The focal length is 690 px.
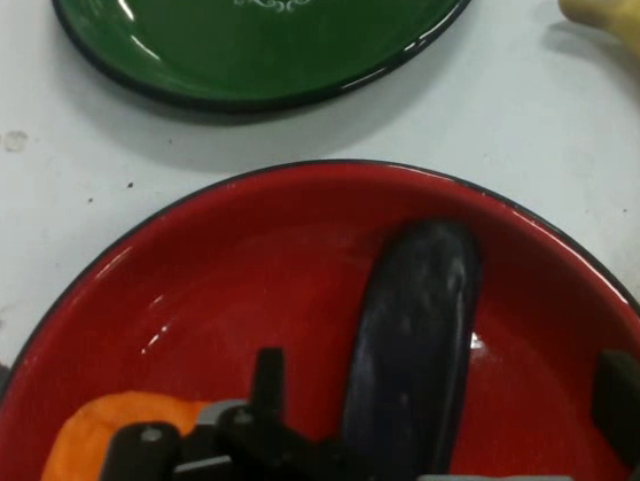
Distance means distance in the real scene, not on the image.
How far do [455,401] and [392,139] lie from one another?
13.6 cm

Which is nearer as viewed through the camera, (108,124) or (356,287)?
(356,287)

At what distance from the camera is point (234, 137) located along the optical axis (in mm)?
331

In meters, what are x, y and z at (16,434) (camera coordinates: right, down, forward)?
(-0.108, 0.069, 0.249)

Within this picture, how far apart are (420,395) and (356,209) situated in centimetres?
8.5

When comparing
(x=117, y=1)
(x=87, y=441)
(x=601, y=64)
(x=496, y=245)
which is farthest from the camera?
(x=117, y=1)

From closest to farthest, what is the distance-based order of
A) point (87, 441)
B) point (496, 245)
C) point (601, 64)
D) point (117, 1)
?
1. point (87, 441)
2. point (496, 245)
3. point (601, 64)
4. point (117, 1)

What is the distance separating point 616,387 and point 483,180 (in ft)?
0.520

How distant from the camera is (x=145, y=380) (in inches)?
11.10

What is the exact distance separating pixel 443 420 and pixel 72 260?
183 millimetres

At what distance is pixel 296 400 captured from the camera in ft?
0.892

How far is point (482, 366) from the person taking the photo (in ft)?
0.876

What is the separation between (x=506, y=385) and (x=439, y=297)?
0.051 meters

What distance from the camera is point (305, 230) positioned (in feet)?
0.946

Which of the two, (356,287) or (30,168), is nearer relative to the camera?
(356,287)

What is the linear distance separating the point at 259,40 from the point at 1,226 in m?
0.152

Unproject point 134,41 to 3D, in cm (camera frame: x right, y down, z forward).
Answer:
(-9.2, -9.9, 34.9)

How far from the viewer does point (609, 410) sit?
0.526 feet

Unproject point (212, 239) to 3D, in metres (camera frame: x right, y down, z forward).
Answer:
(-0.044, 0.000, 0.285)

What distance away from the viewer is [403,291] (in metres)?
0.243

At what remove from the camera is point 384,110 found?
0.326 metres

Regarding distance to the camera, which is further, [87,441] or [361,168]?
[361,168]

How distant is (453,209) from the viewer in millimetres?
263
